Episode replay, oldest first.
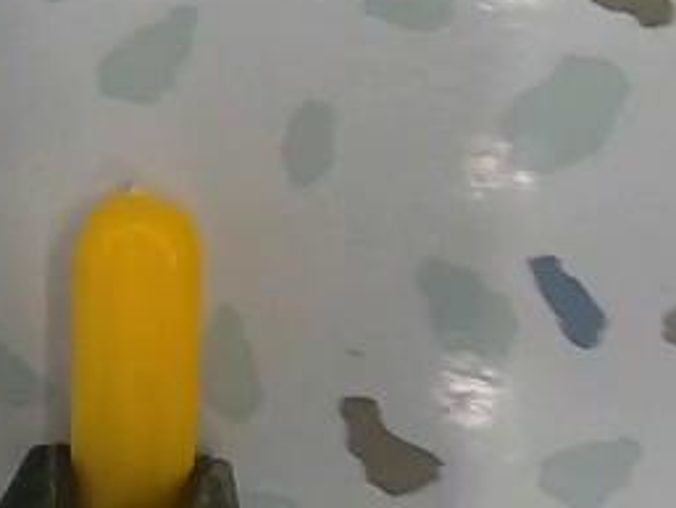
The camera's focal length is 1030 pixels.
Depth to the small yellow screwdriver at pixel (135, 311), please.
approx. 12.4 cm
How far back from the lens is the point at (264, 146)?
approx. 14.0 cm
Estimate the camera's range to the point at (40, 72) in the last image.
approx. 13.3 cm
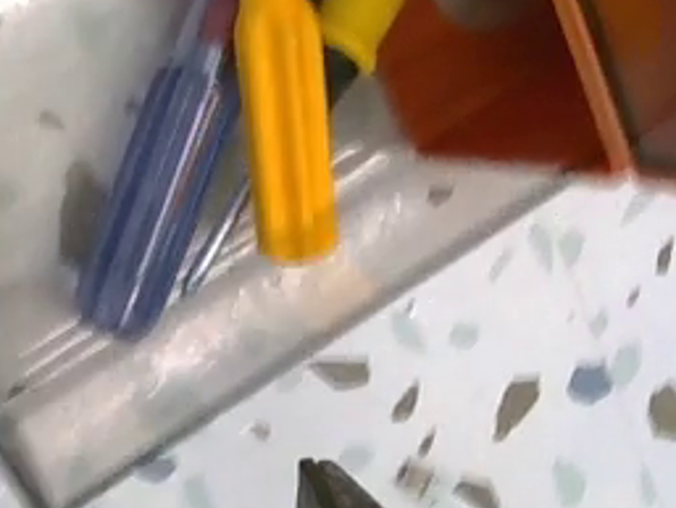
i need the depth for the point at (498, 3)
approx. 26.7 cm
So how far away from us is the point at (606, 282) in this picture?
approx. 30.3 cm
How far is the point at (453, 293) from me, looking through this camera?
approx. 27.9 cm
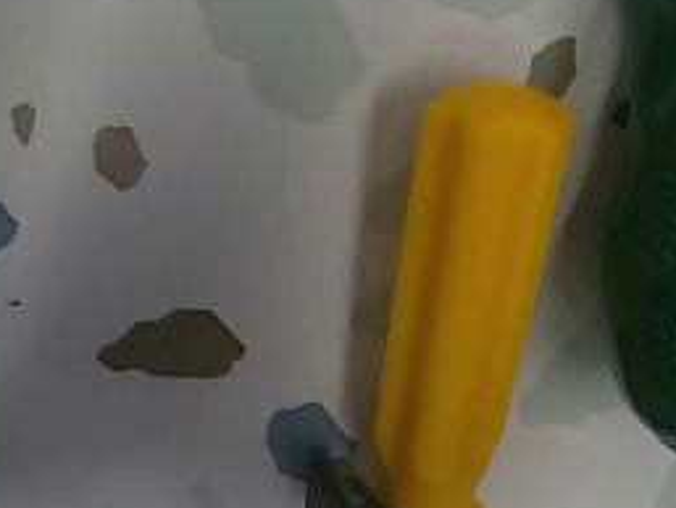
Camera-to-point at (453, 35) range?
approx. 12.8 cm
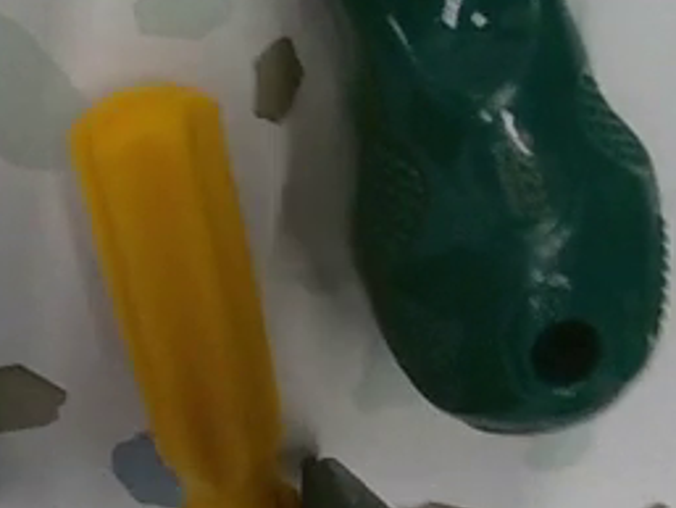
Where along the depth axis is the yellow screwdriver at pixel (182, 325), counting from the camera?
approx. 12.2 cm
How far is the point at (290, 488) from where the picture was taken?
approx. 15.1 cm
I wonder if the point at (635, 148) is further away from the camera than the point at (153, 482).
no
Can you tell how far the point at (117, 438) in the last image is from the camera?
approx. 14.5 cm
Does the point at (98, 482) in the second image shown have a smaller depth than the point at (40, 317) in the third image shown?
no
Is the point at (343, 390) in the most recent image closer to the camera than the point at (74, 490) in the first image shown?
no
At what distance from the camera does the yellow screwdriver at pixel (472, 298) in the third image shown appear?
approx. 12.6 cm
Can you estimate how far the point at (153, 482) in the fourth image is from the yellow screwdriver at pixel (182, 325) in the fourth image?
approx. 3.9 cm
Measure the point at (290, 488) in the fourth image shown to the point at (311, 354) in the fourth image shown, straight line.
approx. 2.2 cm
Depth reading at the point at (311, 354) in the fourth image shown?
approx. 14.5 cm
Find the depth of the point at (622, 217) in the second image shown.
approx. 30.2 cm
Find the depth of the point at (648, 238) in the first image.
approx. 15.3 cm
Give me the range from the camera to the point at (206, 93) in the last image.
approx. 12.6 cm
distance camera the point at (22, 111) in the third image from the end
approx. 21.9 cm
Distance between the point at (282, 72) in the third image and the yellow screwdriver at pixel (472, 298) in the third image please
approx. 3.6 cm
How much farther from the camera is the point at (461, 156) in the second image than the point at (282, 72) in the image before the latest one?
12.2 cm
